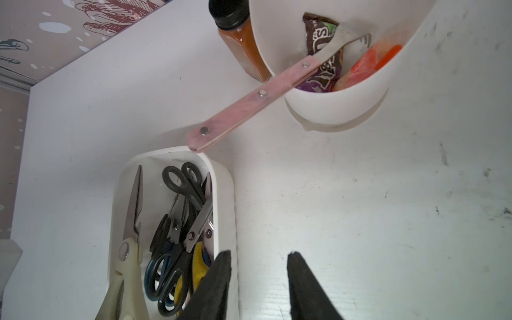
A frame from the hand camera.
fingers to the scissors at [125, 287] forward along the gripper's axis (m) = 0.04
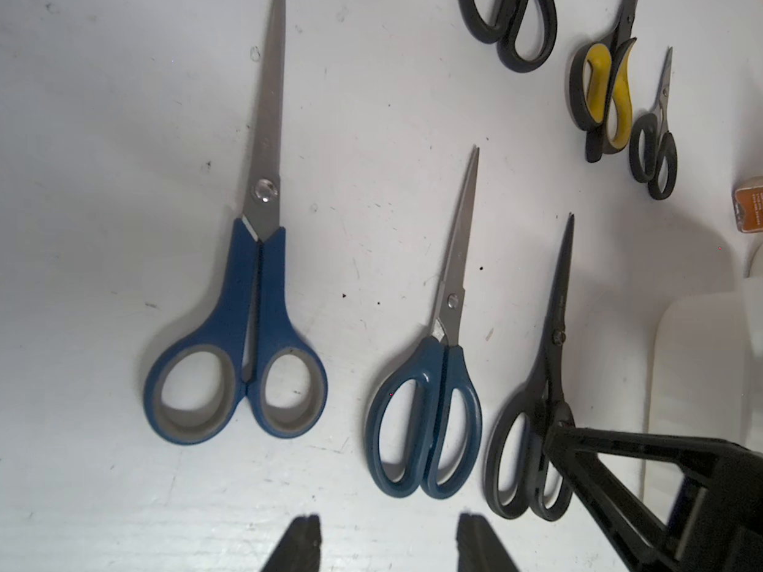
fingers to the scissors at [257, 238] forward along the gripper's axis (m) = 0.09
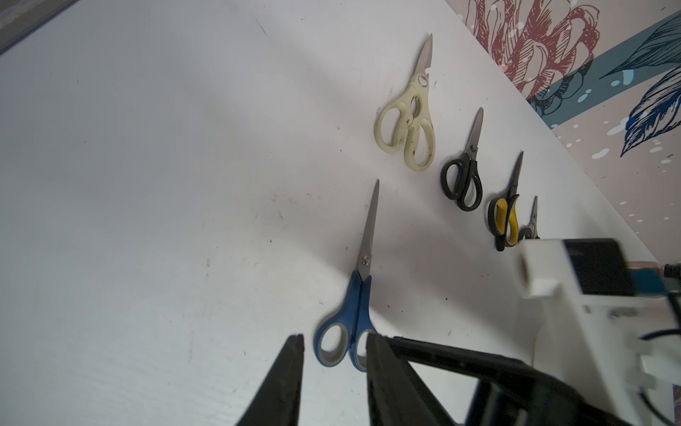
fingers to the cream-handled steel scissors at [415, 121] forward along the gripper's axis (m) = 0.25
